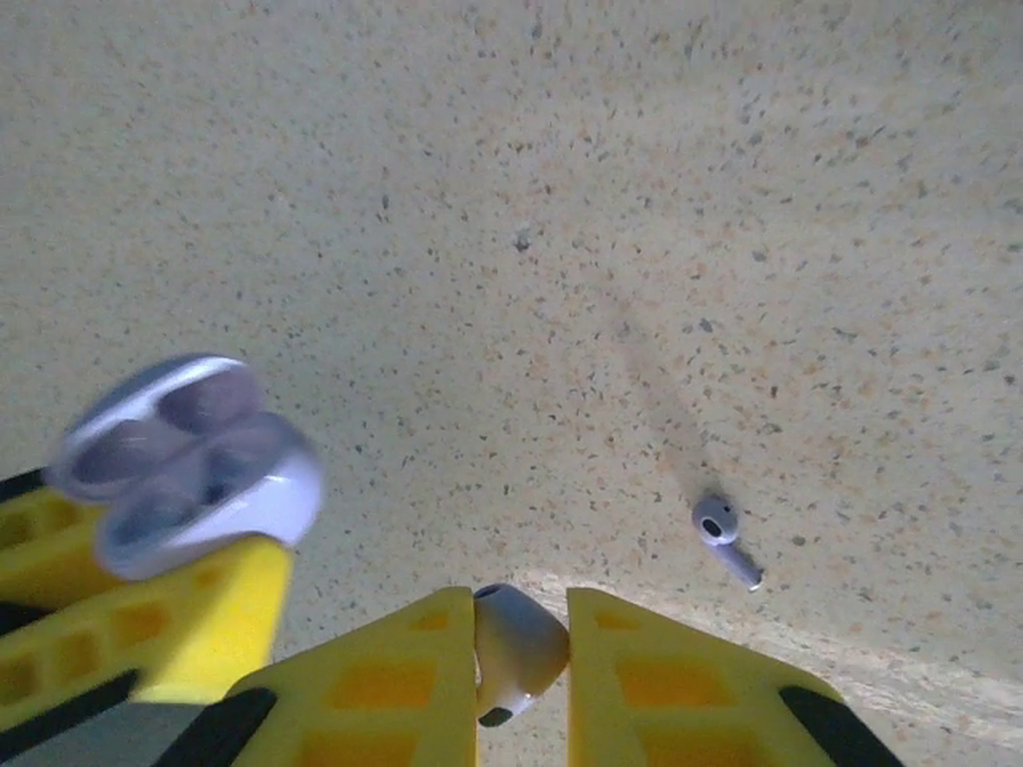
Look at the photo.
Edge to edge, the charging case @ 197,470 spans 4.6 cm.
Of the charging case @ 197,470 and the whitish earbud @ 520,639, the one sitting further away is the charging case.
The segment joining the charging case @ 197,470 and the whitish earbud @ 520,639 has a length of 9.1 cm.
